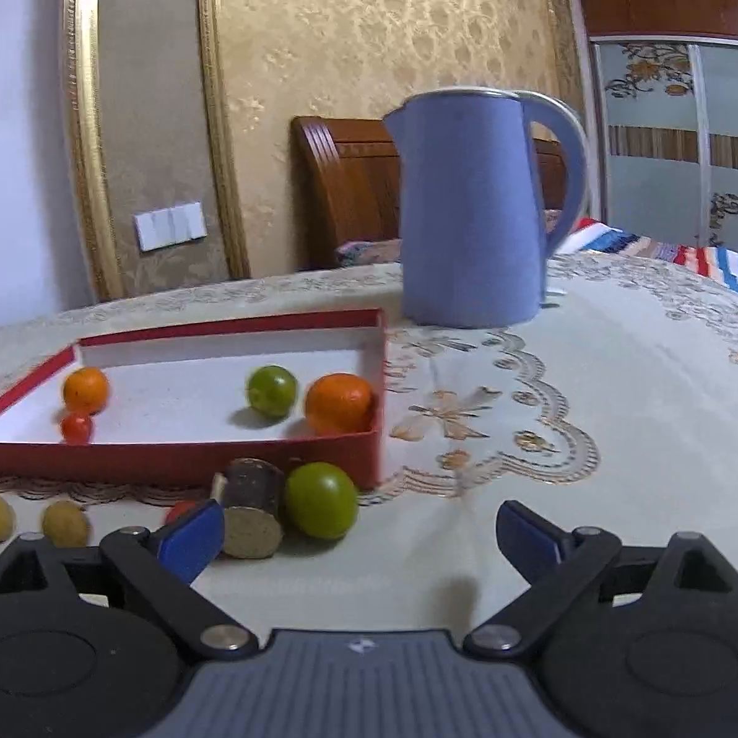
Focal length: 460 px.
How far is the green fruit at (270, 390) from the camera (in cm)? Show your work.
Physical size: about 3.4 cm
Endpoints: (258, 415), (283, 368)
Size in pixels = sqrt((283 - 258)^2 + (415 - 368)^2) = 53 px
Distance from the camera = focal length * physical size / size in pixels = 460 * 3.4 / 53 = 29.5 cm
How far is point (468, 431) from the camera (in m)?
0.27
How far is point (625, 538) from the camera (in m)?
0.17
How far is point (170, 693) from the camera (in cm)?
4.3
